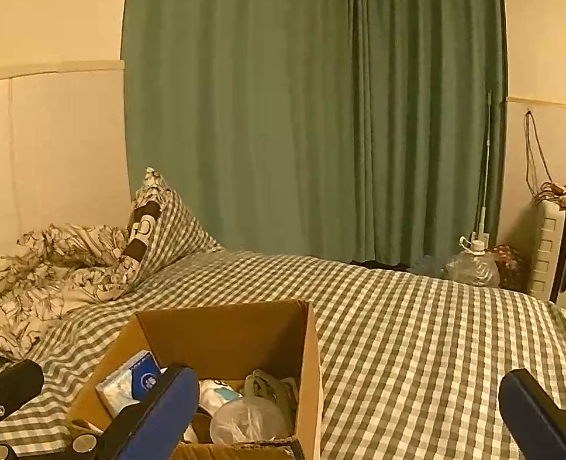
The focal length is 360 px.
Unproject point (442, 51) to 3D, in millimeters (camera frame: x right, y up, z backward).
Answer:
(891, 1091, -1808)

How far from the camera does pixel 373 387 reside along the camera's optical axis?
370 mm

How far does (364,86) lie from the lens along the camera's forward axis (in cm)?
210.8

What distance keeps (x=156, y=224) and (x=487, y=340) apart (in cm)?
62.2

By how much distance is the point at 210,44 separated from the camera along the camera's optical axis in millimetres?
1138

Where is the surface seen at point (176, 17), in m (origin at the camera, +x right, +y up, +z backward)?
(-0.374, 0.687, -0.996)

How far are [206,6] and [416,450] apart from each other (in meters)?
1.356

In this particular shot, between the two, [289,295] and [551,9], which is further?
[551,9]

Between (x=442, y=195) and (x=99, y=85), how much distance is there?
190.8 centimetres

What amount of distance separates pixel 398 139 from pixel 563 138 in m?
1.012

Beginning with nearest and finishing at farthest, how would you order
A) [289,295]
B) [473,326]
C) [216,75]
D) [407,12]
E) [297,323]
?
[297,323], [473,326], [289,295], [216,75], [407,12]

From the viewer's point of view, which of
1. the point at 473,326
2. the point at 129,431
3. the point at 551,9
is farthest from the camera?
the point at 551,9

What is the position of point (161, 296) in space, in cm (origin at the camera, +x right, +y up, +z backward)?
(-23.1, -11.8, -64.1)

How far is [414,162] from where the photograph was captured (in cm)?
210.2

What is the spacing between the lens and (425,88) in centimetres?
195.3

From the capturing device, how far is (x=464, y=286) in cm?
55.8

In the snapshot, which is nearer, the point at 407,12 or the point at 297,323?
the point at 297,323

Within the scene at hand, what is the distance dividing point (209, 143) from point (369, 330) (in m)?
0.966

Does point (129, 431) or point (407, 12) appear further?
point (407, 12)

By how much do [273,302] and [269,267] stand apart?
34.8cm

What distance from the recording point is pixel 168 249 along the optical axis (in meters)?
0.772

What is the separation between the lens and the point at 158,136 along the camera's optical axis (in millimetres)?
1046

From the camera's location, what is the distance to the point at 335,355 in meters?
0.439
